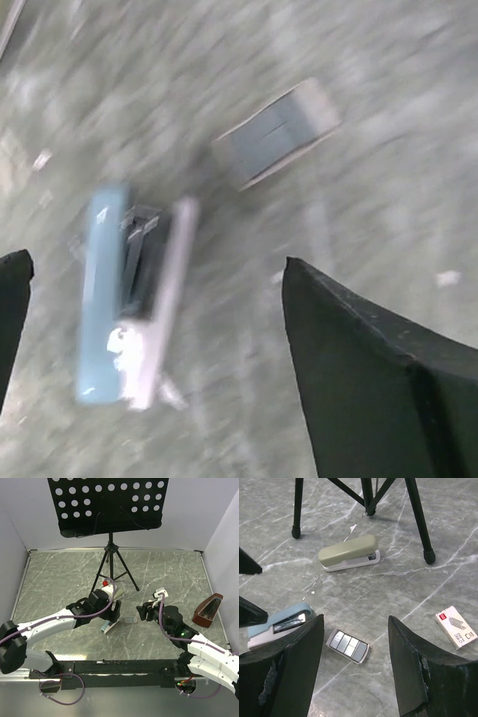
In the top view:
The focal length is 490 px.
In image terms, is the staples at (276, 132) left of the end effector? Nope
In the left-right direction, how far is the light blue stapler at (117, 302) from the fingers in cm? Left by 2.1 cm
